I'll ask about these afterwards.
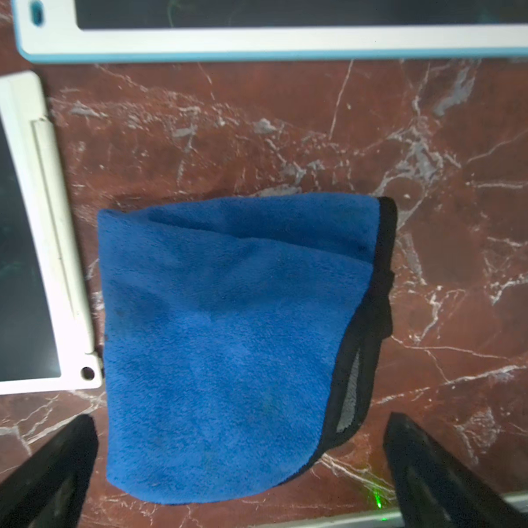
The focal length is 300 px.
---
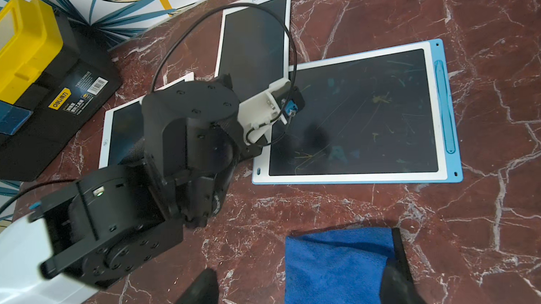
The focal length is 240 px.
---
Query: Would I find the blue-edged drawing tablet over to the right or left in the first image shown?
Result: left
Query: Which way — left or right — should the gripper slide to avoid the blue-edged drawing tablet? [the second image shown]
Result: left
